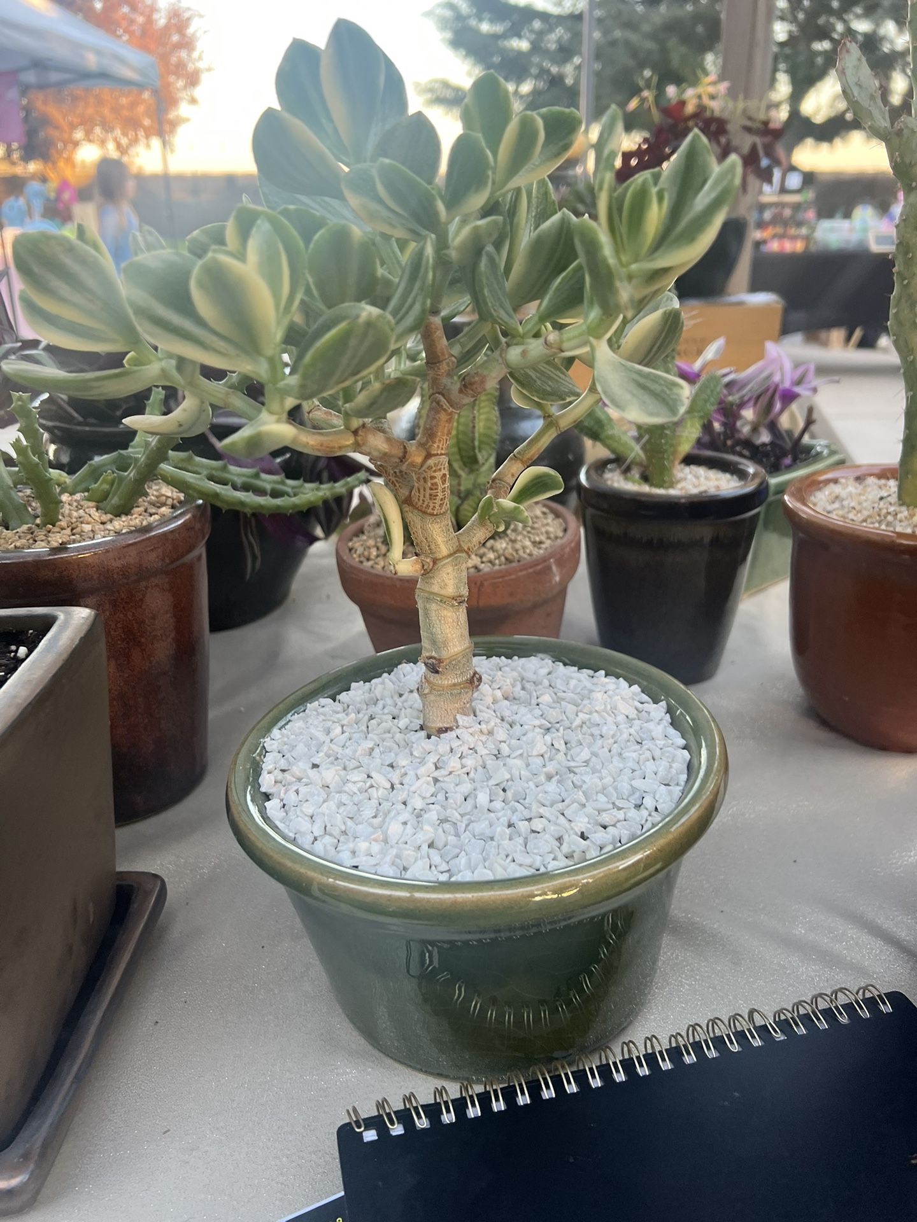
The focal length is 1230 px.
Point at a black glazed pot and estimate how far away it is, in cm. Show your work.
Pixel: (234, 535)
Edge pixels: (43, 408), (297, 569)
Size in the image = √((297 - 43)² + (569 - 408)²) = 301 px
True size ≈ 20.0 cm
Distance = focal length × true size / size in the image = 1230 × 20.0 / 301 = 81.7 cm
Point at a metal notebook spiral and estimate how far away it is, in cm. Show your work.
Pixel: (630, 1054)
Edge pixels: (355, 1128), (883, 996)
Size in the image = √((883 - 355)² + (1128 - 996)²) = 544 px
True size ≈ 21.2 cm
Distance = focal length × true size / size in the image = 1230 × 21.2 / 544 = 47.9 cm
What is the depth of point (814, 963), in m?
0.539
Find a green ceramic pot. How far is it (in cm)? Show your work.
Pixel: (498, 930)
Edge pixels: (314, 941), (677, 871)
Size in the image = √((677 - 314)² + (941 - 871)²) = 370 px
True size ≈ 13.9 cm
Distance = focal length × true size / size in the image = 1230 × 13.9 / 370 = 46.2 cm
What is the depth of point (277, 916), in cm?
58.3
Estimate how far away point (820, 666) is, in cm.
68.4
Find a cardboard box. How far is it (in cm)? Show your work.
Pixel: (733, 326)
Edge pixels: (681, 337), (782, 317)
Size in the image = √((782 - 681)² + (337 - 317)²) = 103 px
True size ≈ 11.6 cm
Distance = focal length × true size / size in the image = 1230 × 11.6 / 103 = 138.5 cm
